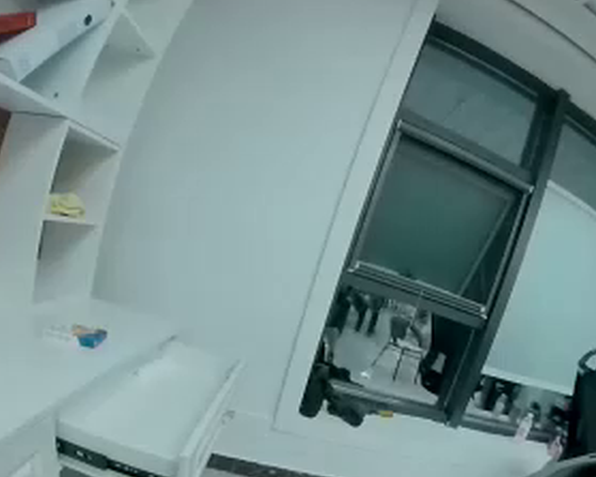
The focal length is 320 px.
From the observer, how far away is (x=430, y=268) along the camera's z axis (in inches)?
65.70

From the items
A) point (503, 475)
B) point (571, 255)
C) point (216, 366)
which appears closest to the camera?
point (216, 366)

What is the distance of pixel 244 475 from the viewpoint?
1284 millimetres

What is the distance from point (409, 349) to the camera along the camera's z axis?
1.689 meters

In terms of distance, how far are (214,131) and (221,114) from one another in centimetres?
7.8

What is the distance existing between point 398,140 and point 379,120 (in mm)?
366

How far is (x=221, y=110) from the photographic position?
55.77 inches

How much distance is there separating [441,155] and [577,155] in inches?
39.71

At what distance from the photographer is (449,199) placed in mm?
1693

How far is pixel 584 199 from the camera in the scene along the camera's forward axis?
1652 mm

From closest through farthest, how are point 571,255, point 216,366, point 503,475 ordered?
1. point 216,366
2. point 503,475
3. point 571,255

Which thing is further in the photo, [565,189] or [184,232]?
[565,189]

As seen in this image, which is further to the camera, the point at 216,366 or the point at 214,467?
the point at 214,467

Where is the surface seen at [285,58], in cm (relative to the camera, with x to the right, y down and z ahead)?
(-7.7, -78.1, 142.7)

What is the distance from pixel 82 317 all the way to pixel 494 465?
1.972 metres

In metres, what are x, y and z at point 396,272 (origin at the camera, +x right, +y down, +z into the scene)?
(0.515, 0.168, 1.664)

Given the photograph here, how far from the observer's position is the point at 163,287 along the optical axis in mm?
1373

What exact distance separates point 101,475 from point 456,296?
1.667 metres

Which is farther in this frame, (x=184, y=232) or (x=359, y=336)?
(x=359, y=336)

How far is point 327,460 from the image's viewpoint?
1.274m

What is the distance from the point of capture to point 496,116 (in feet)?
5.831

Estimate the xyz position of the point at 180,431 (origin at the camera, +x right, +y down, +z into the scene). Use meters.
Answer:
(-0.288, 0.413, 0.648)

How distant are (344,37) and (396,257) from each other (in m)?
1.086
